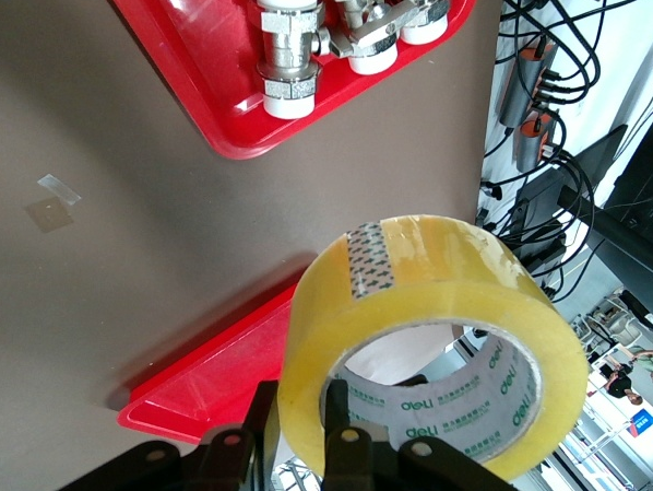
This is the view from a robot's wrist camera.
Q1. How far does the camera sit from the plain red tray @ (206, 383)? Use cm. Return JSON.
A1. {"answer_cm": 59.5}

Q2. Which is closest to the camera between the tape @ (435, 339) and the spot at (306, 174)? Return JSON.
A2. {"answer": "spot at (306, 174)"}

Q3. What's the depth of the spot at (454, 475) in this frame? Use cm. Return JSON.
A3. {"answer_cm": 9.8}

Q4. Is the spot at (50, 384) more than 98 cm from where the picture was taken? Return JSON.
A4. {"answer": false}

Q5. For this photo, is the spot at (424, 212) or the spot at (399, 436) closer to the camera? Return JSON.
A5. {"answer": "spot at (399, 436)"}

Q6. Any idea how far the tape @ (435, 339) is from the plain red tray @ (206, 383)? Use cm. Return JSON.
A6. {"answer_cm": 61.3}

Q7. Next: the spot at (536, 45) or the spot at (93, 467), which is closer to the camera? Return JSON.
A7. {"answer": "spot at (536, 45)"}

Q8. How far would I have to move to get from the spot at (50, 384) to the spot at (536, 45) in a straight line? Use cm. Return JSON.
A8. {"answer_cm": 65.6}

